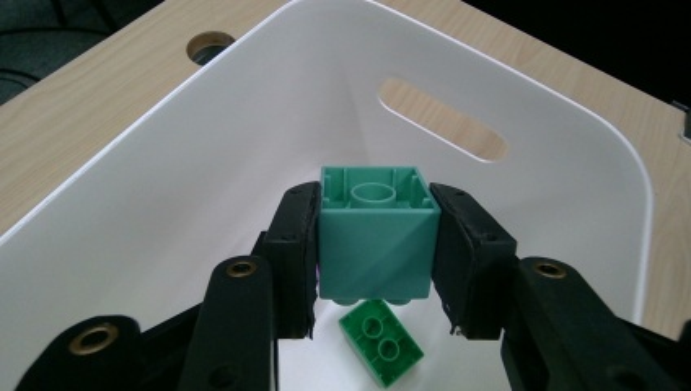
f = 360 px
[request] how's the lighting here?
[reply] Dim and fairly even
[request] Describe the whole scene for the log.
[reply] A black two-finger gripper is holding a teal toy brick above a white plastic bin. A smaller-looking green brick lies in the bin below it. The bin has a handle cutout and sits on a light wood-look table.
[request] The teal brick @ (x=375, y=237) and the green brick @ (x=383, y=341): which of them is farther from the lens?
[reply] The green brick
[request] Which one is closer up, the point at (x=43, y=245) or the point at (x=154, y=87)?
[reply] The point at (x=43, y=245)
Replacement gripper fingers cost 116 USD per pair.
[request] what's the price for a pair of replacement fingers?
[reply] 116 USD
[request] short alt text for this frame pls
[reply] Gripper holding a toy brick over a white bin
